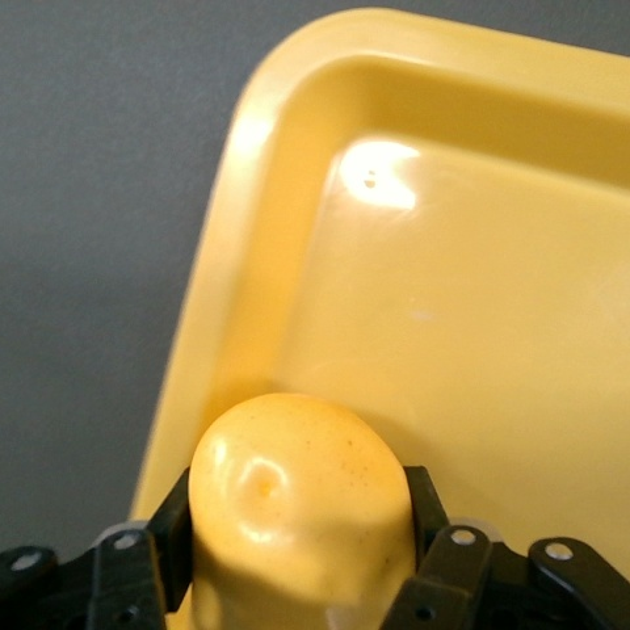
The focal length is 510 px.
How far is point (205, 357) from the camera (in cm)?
15.3
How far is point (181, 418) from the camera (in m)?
0.155
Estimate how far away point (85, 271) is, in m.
0.190
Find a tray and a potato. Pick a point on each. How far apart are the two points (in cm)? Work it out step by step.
Tray: pixel (481, 236), depth ≈ 16.3 cm
Potato: pixel (302, 504), depth ≈ 11.9 cm
Gap in the image plane ≈ 8.8 cm
Depth gap = 16.3 − 11.9 = 4.4 cm
Straight-line distance = √(gap in the image plane² + depth gap²) = √(8.8² + 4.4²) = 9.8 cm
